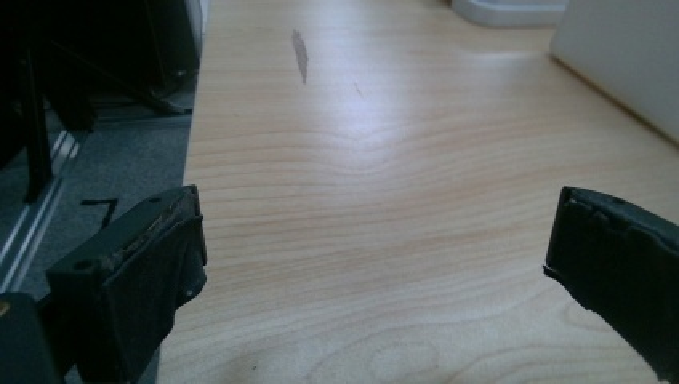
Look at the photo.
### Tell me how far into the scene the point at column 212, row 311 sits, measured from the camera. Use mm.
120 mm

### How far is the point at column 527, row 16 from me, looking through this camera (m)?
0.328 m

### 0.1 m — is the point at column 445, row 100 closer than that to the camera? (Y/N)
N

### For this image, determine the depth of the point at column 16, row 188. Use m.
0.962 m

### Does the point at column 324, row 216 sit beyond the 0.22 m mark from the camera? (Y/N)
N

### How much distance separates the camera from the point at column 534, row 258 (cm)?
14.6 cm

